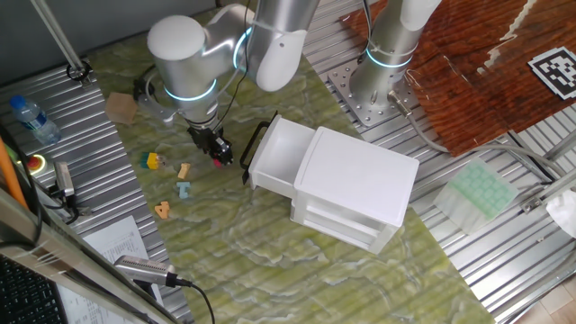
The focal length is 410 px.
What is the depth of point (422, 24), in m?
0.97
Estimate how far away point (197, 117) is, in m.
0.84
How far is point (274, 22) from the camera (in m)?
0.68
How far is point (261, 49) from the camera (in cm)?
70.6
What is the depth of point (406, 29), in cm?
96.6
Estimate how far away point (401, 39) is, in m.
0.99
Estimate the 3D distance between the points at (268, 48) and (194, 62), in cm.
12.9
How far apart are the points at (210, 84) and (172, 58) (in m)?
0.11
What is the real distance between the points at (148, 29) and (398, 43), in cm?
60.6
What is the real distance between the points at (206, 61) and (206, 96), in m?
0.10
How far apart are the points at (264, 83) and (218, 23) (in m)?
0.13
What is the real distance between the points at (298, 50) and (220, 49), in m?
0.14
